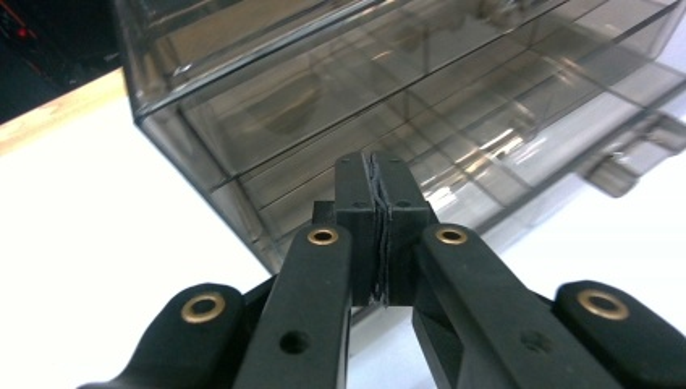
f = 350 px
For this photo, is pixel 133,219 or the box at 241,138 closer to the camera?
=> box at 241,138
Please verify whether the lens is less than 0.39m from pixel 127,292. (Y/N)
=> Y.
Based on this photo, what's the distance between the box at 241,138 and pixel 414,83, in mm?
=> 59
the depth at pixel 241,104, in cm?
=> 9.1
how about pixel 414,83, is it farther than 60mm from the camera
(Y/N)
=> Y.
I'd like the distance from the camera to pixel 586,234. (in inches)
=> 5.7
